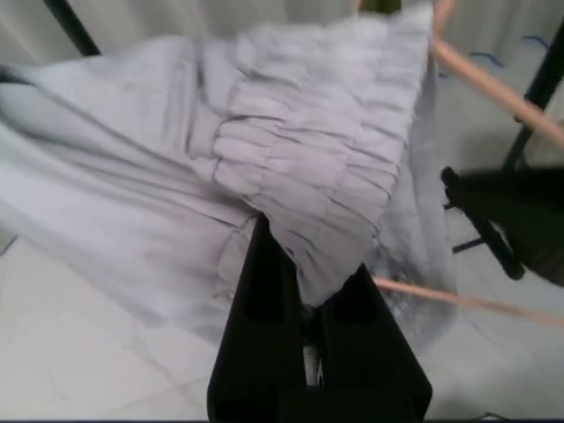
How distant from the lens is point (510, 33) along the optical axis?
1462 millimetres

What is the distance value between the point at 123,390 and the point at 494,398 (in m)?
1.049

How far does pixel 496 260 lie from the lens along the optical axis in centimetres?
116.8

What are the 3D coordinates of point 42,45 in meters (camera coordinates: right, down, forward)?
(-0.640, -0.446, 0.973)

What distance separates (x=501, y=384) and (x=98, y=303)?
49.84 inches

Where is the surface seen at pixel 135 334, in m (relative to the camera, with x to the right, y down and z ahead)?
(-0.489, 0.410, 1.237)

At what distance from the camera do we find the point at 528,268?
1129 millimetres

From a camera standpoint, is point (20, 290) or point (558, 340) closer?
point (558, 340)

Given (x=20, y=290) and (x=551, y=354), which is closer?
(x=551, y=354)

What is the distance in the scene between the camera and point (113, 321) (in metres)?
1.277

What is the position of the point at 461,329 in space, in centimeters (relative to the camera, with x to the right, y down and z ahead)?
(49.6, 32.9, 108.0)

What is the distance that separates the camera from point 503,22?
1.442 meters

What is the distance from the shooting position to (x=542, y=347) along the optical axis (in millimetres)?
1033

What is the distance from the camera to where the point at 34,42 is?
96.3 cm

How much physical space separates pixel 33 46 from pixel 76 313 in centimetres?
88.2

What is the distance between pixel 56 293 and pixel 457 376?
1.362 metres

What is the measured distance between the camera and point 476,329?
1081mm

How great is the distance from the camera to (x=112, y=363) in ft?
3.938

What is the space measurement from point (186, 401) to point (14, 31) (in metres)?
1.116

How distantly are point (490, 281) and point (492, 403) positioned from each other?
0.331 m

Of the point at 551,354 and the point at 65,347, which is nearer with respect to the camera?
the point at 551,354
